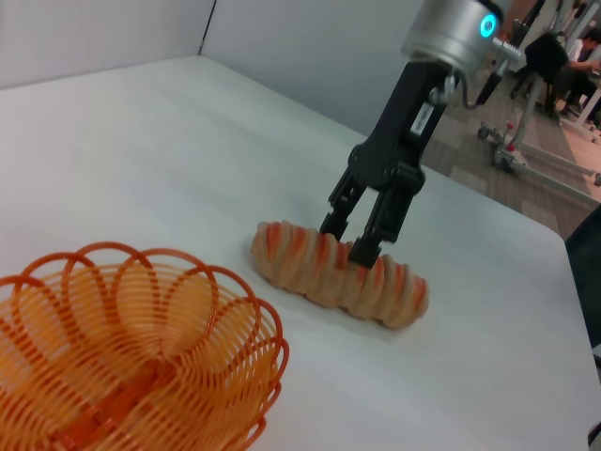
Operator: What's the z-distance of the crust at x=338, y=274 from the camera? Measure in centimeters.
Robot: Approximately 39.5 cm.
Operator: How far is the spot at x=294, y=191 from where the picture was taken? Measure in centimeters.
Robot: About 55.9 cm from the camera.
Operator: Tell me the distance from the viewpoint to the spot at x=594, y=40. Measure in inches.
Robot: Roughly 174.0 in from the viewpoint.
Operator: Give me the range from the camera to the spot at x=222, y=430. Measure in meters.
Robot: Looks like 0.253 m.
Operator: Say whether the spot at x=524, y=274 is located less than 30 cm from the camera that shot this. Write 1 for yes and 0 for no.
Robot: 0
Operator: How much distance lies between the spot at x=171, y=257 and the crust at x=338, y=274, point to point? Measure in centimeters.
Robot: Roughly 11.5 cm.
